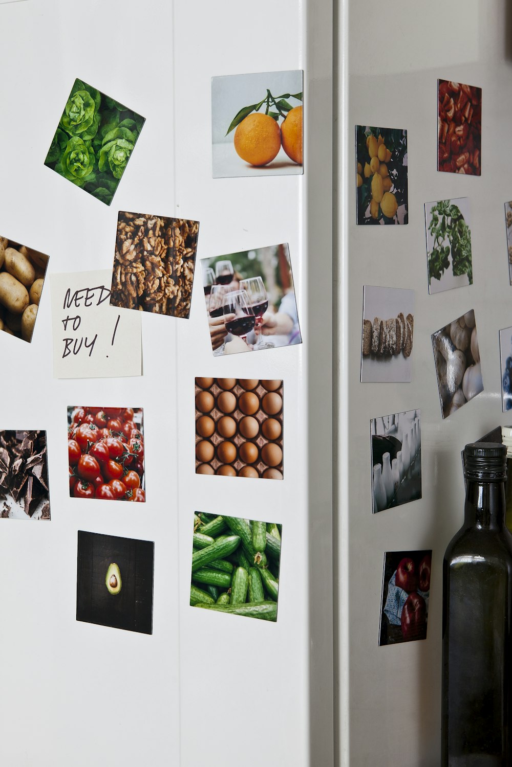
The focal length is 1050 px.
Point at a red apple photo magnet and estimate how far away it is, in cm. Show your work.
Position in the image: (404, 596)
Edges: (397, 644), (410, 551)
Span in pixels = √((410 - 397)² + (644 - 551)²) = 94 px
Actual span ≈ 6.7 cm
Depth = focal length · actual span / span in pixels = 1050 · 6.7 / 94 = 74.8 cm
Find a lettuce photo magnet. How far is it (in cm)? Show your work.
Position in the image: (93, 141)
Edges: (92, 195), (95, 89)
Span in pixels = √((95 - 92)² + (195 - 89)²) = 106 px
Actual span ≈ 7.6 cm
Depth = focal length · actual span / span in pixels = 1050 · 7.6 / 106 = 75.3 cm
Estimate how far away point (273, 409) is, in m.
0.709
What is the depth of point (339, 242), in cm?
72.0
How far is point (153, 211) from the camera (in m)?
0.739
